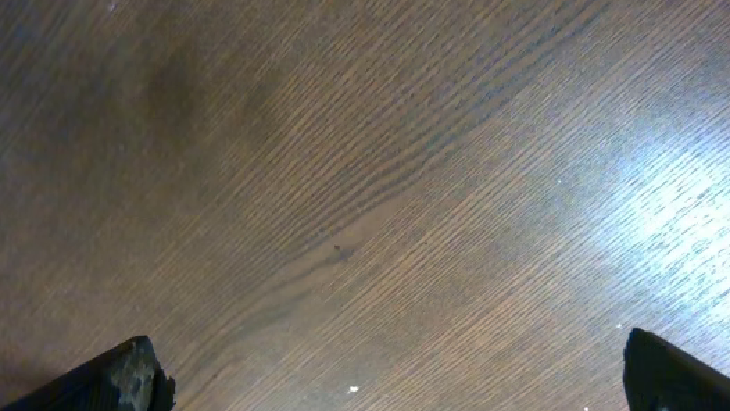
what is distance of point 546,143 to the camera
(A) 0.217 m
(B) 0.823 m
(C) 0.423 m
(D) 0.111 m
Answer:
A
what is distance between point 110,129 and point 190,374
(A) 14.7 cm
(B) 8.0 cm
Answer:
A
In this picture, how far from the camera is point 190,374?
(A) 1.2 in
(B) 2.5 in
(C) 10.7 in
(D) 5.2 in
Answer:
C
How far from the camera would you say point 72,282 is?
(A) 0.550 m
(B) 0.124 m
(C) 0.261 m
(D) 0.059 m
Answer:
C
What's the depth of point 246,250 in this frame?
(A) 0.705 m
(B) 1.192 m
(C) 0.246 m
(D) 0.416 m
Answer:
C
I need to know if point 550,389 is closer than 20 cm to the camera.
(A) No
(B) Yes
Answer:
A
